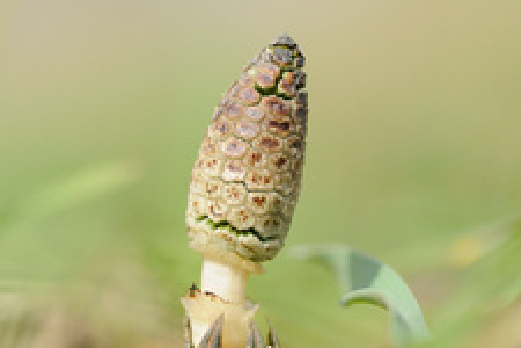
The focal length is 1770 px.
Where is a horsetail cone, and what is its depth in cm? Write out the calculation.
Pixel: (251, 161)
Opposite edges: (225, 263), (285, 35)
Span in pixels = sqrt((285 - 225)**2 + (263 - 35)**2) = 236 px
True span ~ 2.6 cm
Depth = focal length * true span / span in pixels = 1770 * 2.6 / 236 = 19.5 cm
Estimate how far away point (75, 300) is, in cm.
28.1
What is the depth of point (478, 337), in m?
0.168
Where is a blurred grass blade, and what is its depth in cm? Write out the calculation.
Pixel: (371, 288)
Opposite edges: (297, 247), (429, 335)
Span in pixels = sqrt((429 - 297)**2 + (335 - 247)**2) = 159 px
True span ~ 1.9 cm
Depth = focal length * true span / span in pixels = 1770 * 1.9 / 159 = 21.2 cm
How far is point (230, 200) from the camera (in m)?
0.200
